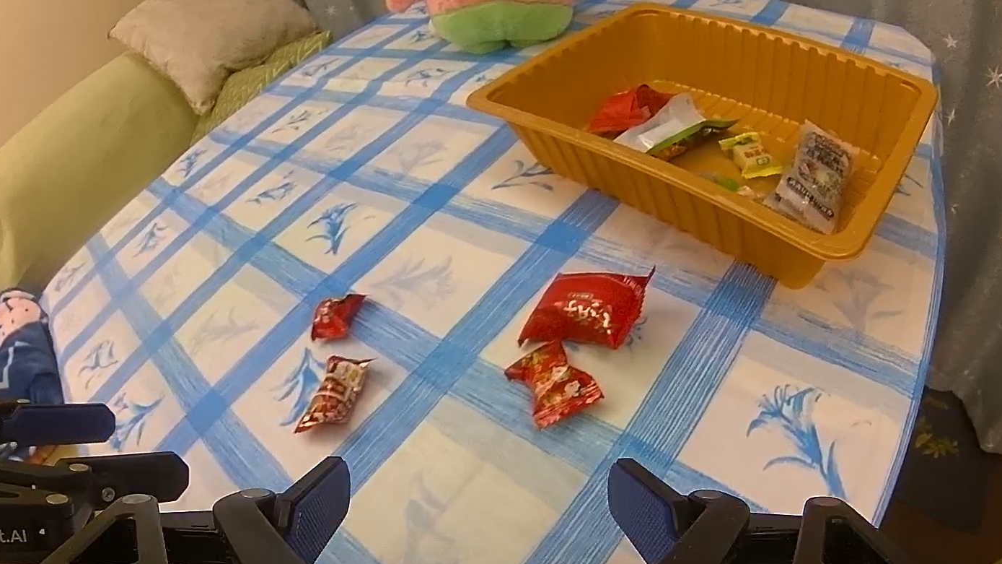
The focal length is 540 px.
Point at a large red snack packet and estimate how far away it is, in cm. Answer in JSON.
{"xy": [561, 391], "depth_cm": 24.5}
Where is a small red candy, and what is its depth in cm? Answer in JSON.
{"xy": [333, 315], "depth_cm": 32.0}
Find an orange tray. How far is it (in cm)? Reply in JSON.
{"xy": [754, 74], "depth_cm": 34.9}
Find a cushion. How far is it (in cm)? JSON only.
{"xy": [217, 19], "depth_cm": 111.4}
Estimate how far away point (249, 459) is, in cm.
28.7
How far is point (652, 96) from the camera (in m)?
0.376
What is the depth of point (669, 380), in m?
0.250
